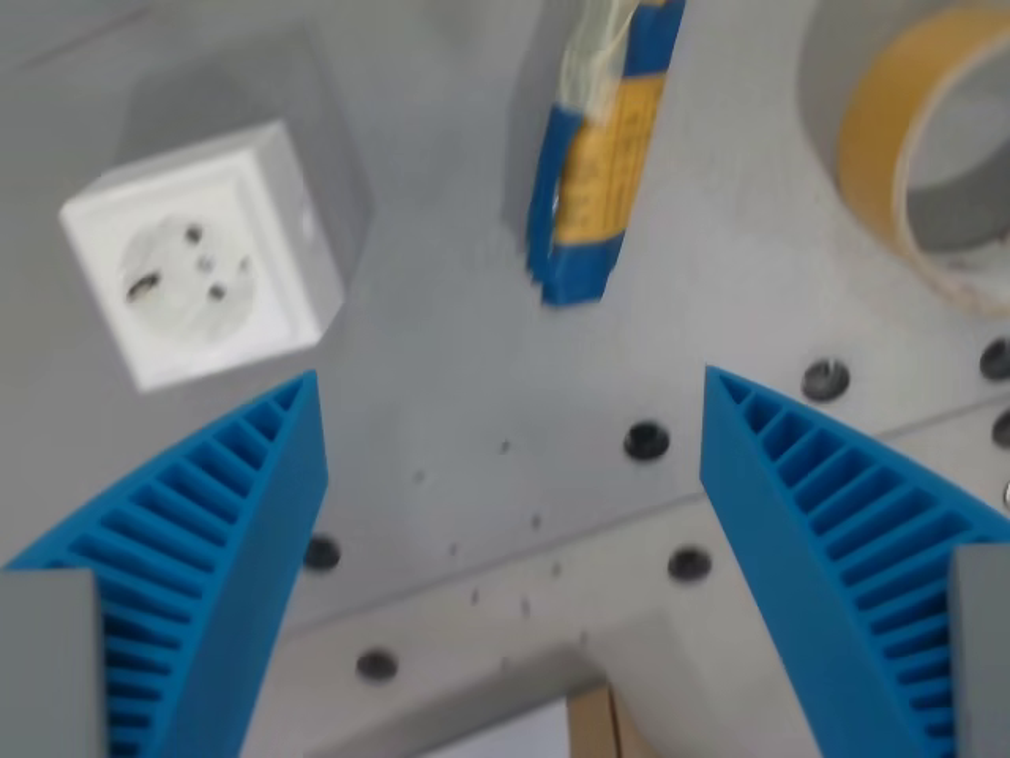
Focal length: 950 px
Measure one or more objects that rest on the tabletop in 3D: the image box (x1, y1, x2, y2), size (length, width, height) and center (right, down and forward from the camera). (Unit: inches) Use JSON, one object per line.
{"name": "white power socket", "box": [62, 122, 344, 392], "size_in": [2.6, 2.5, 2.0], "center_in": [-3.7, -1.7, 12.4]}

